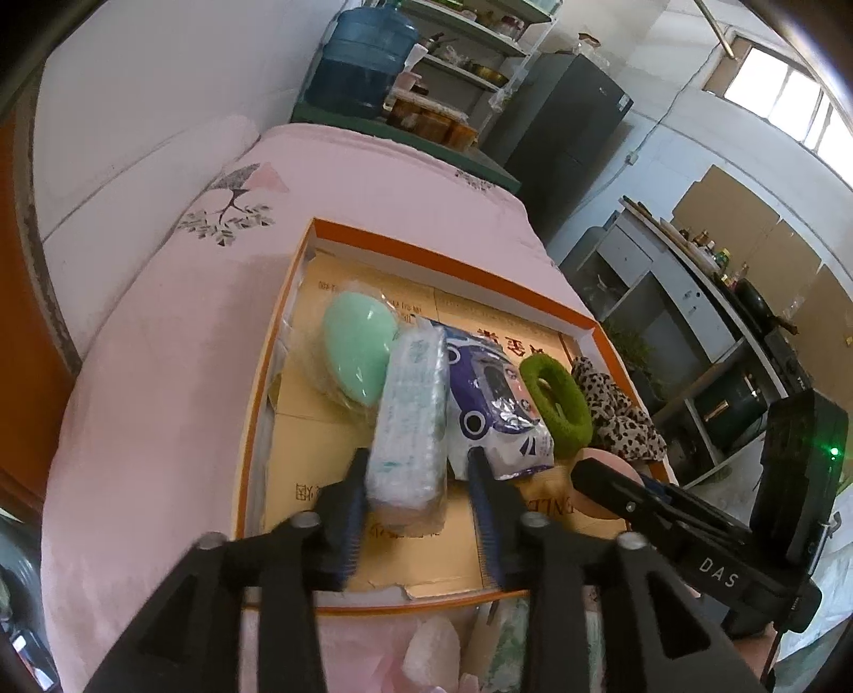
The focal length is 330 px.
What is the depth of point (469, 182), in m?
0.578
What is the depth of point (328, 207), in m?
0.294
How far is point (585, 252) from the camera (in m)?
1.499
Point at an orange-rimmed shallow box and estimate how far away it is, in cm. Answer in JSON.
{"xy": [450, 264], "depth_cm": 24.8}
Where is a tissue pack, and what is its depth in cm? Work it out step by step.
Pixel: (413, 416)
Edge pixels: (375, 427), (445, 428)
Span in the image = √((445 − 375)² + (428 − 427)²) = 70 px
Actual span ≈ 2.3 cm
Distance from the camera = focal length × actual span ÷ span in the image = 330 × 2.3 ÷ 70 = 10.8 cm
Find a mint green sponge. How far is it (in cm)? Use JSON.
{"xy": [356, 344], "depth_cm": 14.6}
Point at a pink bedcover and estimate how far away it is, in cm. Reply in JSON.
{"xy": [160, 373], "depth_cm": 12.7}
